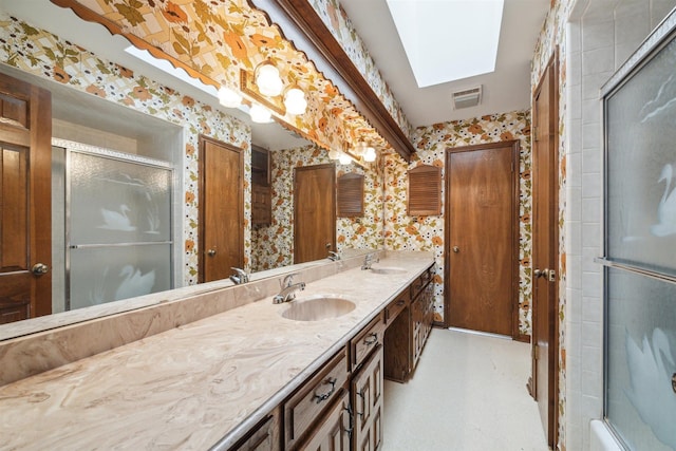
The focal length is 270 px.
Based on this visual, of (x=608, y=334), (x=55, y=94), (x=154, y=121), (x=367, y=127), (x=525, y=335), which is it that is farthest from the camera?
(x=525, y=335)

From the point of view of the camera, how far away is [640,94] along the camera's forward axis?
3.12 ft

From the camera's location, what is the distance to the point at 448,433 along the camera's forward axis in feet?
5.18

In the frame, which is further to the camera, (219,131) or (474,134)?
(474,134)

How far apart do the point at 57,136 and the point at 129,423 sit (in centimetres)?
70

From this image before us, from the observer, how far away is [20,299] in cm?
65

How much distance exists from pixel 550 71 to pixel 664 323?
4.12 feet

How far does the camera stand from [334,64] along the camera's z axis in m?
1.44

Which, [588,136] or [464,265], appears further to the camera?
[464,265]

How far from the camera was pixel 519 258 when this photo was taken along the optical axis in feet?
9.37

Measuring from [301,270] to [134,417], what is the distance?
1.19 meters

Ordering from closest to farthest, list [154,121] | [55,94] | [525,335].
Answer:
[55,94] → [154,121] → [525,335]

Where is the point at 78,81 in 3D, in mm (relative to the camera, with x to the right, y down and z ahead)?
(-680, -377, 705)

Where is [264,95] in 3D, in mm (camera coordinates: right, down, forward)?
(-378, -670, 1387)

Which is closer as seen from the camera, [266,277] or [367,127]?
[266,277]

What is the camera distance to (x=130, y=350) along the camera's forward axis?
0.81m

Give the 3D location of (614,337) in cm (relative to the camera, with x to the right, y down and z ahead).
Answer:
(109, 44, 106)

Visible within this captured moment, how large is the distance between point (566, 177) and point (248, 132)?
147 centimetres

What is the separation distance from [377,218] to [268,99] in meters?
1.87

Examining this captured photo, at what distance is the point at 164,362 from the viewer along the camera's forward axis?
29.0 inches

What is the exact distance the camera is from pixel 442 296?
319cm

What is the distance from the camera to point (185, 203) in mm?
1031

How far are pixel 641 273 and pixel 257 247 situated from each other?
5.07 ft
